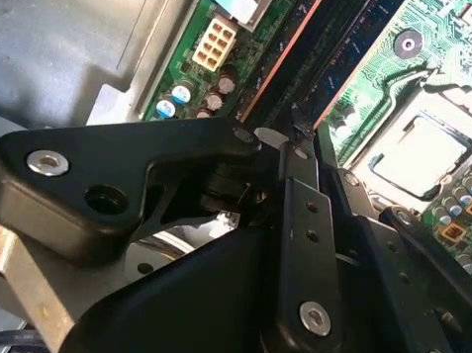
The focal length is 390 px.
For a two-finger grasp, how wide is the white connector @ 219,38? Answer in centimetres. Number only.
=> 1.1
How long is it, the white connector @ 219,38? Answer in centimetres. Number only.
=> 2.0
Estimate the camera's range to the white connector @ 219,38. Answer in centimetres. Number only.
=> 14.8
